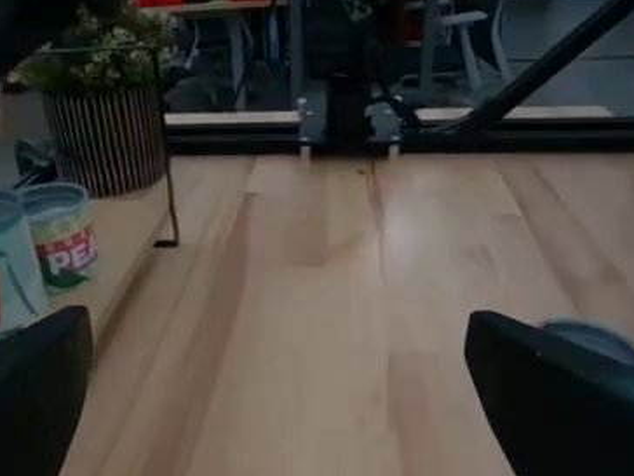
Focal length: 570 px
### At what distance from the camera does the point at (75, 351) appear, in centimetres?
9.1 cm

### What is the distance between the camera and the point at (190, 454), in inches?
12.3 in

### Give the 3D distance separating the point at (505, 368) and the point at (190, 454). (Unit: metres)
0.256 m

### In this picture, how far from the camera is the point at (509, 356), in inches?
3.9 in

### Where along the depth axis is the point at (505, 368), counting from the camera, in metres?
0.100 m

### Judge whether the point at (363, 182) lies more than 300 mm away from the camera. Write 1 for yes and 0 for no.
1

